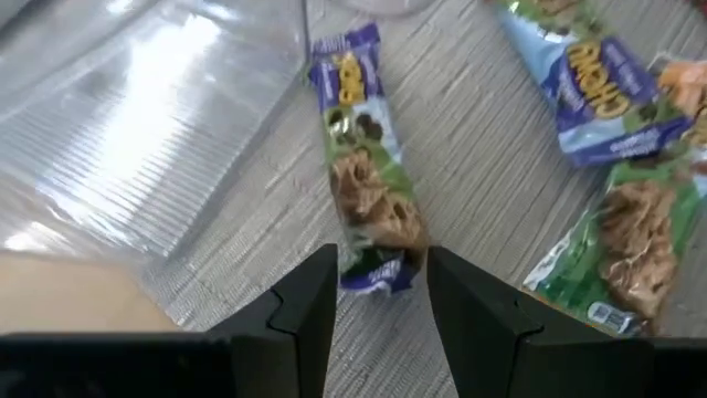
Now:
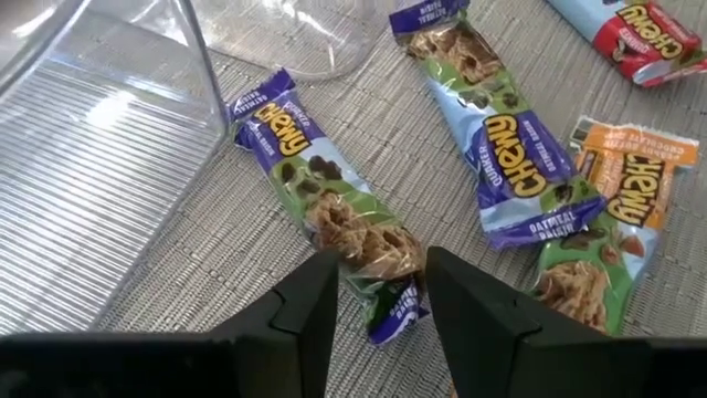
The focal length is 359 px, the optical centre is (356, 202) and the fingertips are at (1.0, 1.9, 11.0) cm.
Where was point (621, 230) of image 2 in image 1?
[693, 154]
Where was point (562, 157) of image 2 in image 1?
[646, 80]
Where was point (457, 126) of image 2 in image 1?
[533, 58]
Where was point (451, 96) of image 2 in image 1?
[529, 28]
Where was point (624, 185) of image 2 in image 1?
[700, 115]
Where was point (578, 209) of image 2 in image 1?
[662, 128]
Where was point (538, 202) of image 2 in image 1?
[621, 122]
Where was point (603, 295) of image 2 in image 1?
[670, 209]
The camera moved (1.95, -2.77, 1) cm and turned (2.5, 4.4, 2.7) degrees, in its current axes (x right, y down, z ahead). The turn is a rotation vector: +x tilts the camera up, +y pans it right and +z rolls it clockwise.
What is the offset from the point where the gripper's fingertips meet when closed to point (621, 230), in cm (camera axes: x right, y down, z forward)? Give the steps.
Match in image 1: (693, 154)
Lens distortion: small
Without the rotation = (693, 154) rotated by (-2.5, -4.4, -2.7) degrees = (641, 158)
Disparity in y = 158 − 230 = -72 px
Pixels from centre = 158 − 202 = -44 px
Depth = (focal length × move down − pixels from centre × move ahead) / disparity = (359 × (-2.77) − (-44) × 1) / (-72) = (-994.43 − (-44)) / (-72) = -950.43 / (-72) = 13.2 cm
Right of the camera ≈ 9.9 cm
Down from the camera ≈ 1.0 cm
Offset = (right, down, depth) − fingertips = (9.9, 1.0, 13.2) − (1.0, 1.9, 11.0) = (8.9, -0.9, 2.2) cm
Between the fingers? no
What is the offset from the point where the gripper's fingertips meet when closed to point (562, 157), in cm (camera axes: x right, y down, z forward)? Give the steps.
Match in image 1: (646, 80)
Lens distortion: small
Without the rotation = (646, 80) rotated by (-2.5, -4.4, -2.7) degrees = (594, 91)
Disparity in y = 91 − 157 = -66 px
Pixels from centre = 91 − 202 = -111 px
Depth = (focal length × move down − pixels from centre × move ahead) / disparity = (359 × (-2.77) − (-111) × 1) / (-66) = (-994.43 − (-111)) / (-66) = -883.43 / (-66) = 13.4 cm
Right of the camera = (x − centre x) × depth / focal length = (562 − 356) × 13.4 / 359 = 7.7 cm
Down from the camera = (y − centre y) × depth / focal length = (157 − 202) × 13.4 / 359 = -1.7 cm
Offset = (right, down, depth) − fingertips = (7.7, -1.7, 13.4) − (1.0, 1.9, 11.0) = (6.7, -3.6, 2.4) cm
Between the fingers? no
